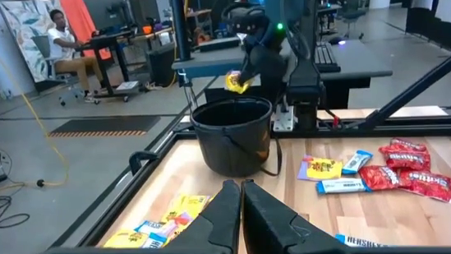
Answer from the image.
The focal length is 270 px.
The gap between the jaw tips and the black bucket at (223, 144) is about 41.3 centimetres.
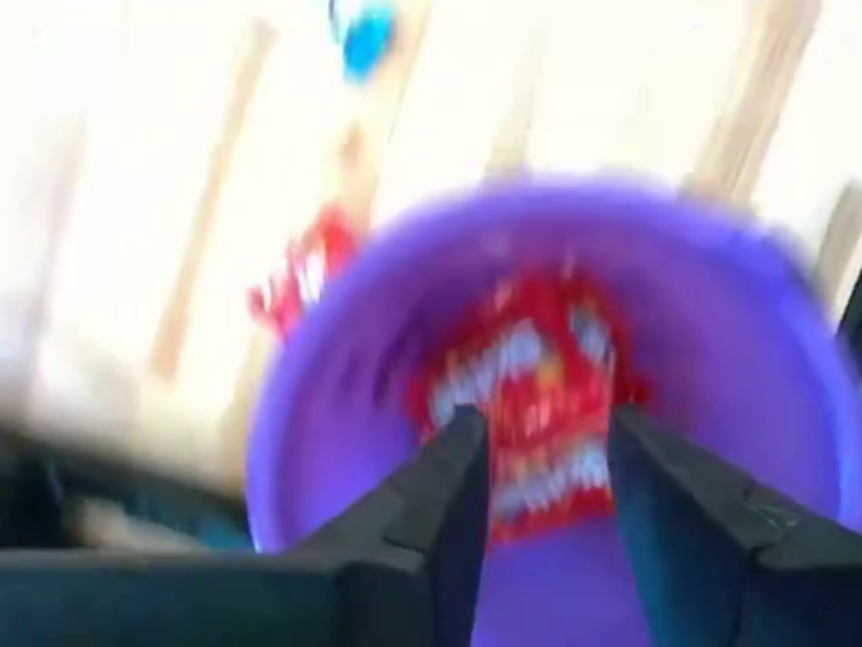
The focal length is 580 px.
The gap between the jaw tips and the purple bucket at (737, 356) is about 10.2 centimetres.
